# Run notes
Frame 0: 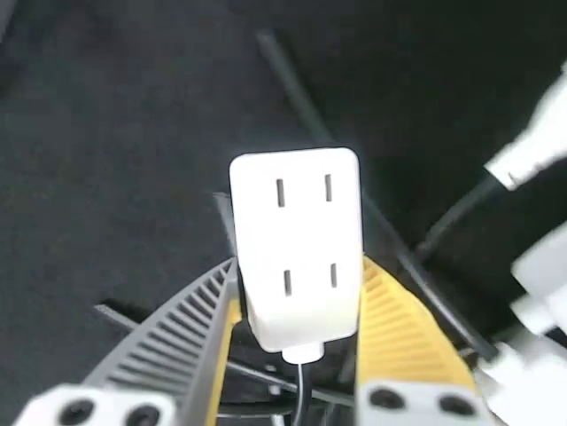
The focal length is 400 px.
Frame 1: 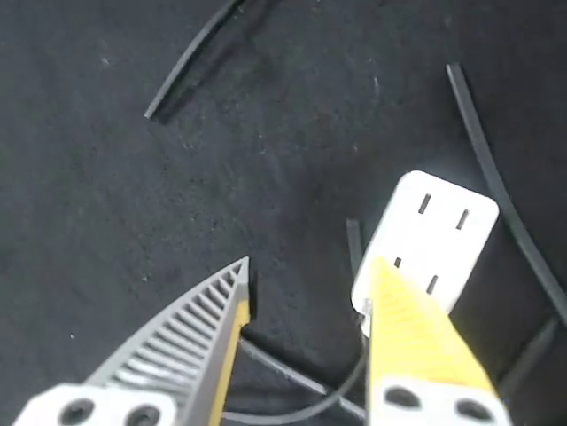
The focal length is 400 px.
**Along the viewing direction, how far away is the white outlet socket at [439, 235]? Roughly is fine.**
Roughly 13 cm from the viewpoint.

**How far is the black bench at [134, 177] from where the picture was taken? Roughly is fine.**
Around 16 cm.

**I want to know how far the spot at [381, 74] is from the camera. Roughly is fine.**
Close to 14 cm.

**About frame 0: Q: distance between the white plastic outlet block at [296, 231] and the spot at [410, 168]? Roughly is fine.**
5 cm

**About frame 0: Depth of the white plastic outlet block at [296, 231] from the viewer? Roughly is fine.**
10 cm, roughly.

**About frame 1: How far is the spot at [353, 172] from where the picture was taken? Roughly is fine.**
The camera is 14 cm from the spot at [353, 172].

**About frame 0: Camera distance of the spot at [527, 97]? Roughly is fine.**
13 cm, roughly.

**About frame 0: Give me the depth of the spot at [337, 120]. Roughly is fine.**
13 cm from the camera.

